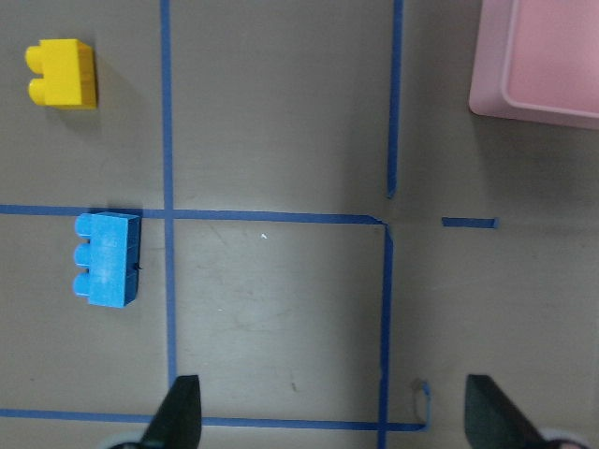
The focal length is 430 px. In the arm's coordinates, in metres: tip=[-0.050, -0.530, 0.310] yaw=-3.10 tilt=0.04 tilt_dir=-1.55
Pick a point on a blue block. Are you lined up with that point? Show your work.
Blue block: at (109, 257)
Going straight down, the gripper lands at: (315, 257)
Offset right in the image ≈ -0.213 m
Offset up in the image ≈ 0.008 m
Image right, in the arm's axes = (cos(yaw), sin(yaw)) = (cos(-3.10), sin(-3.10)) = (-0.999, -0.042)
Image up, in the arm's axes = (-sin(yaw), cos(yaw)) = (0.042, -0.999)
Move = offset right × image right + offset up × image up = -0.213 × (-0.999, -0.042) + 0.008 × (0.042, -0.999) = (0.213, 0.001) m
Goal = tip + move = (-0.050, -0.530) + (0.213, 0.001) = (0.163, -0.529) m
Distance to move = √(0.213² + 0.001²) = 0.213 m
Lined up (within 0.02 m)? 0.213 ≥ 0.02, so no
